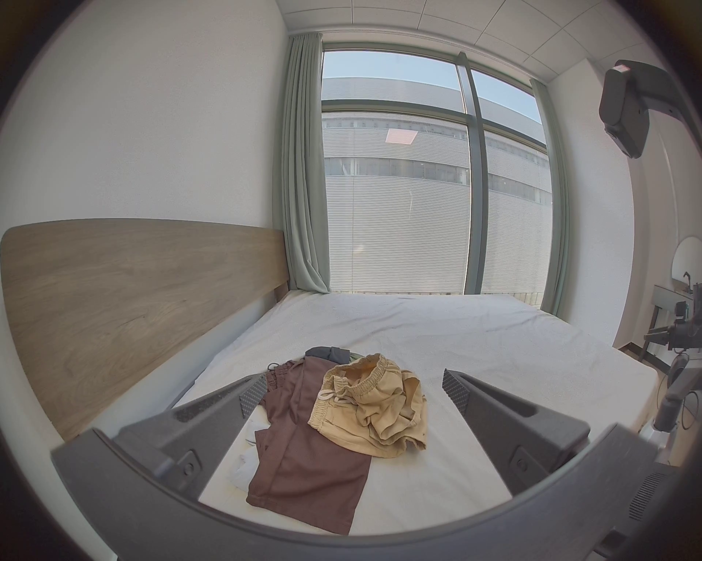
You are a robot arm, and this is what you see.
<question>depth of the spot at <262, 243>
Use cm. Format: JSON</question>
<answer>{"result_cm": 104.6}</answer>
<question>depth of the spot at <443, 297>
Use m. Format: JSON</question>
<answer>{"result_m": 1.379}</answer>
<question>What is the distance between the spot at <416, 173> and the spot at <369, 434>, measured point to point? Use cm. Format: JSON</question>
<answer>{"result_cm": 174.6}</answer>
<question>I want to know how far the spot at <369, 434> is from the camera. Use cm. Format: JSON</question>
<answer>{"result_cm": 33.0}</answer>
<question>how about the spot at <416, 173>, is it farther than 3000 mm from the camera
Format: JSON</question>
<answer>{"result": false}</answer>
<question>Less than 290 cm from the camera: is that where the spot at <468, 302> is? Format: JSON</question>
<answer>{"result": true}</answer>
